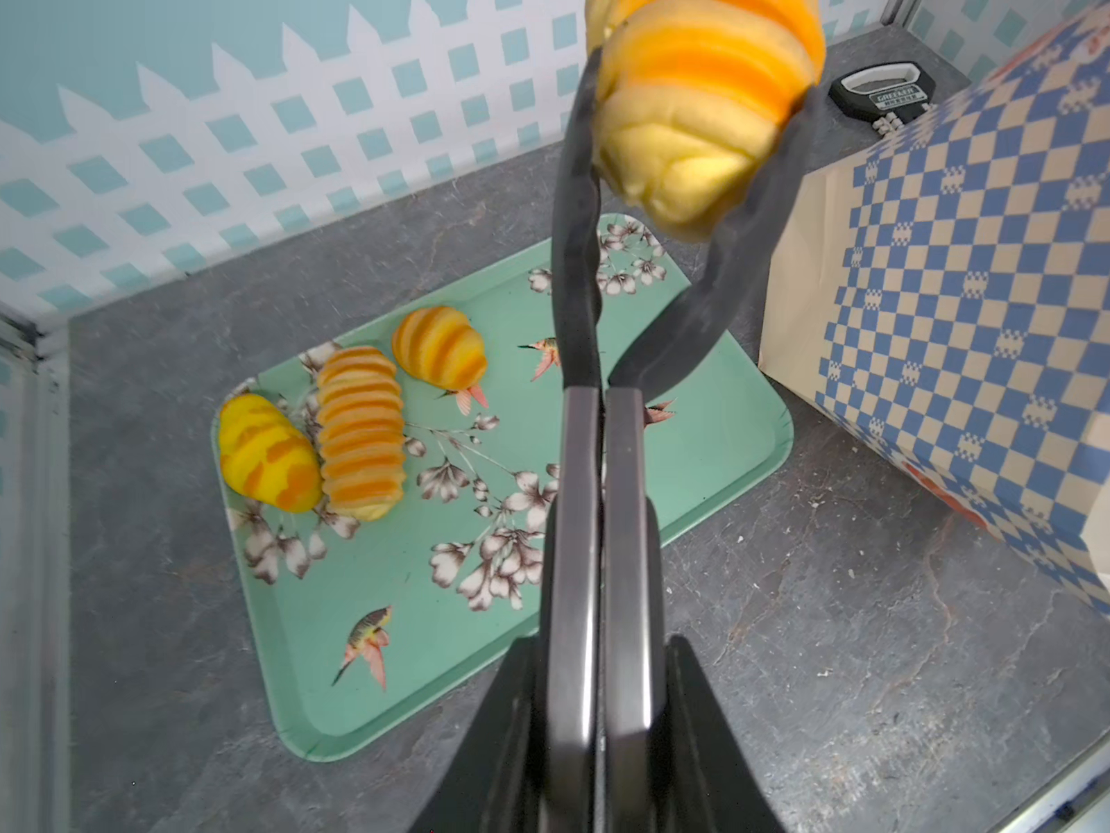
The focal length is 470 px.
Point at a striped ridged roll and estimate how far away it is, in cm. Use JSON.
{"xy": [360, 418], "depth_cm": 38.2}
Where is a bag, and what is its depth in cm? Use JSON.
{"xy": [1012, 299], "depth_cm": 20.7}
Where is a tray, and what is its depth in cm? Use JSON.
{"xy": [721, 429], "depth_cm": 41.9}
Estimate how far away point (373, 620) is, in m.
0.356
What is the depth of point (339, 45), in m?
0.444
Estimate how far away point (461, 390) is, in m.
0.431
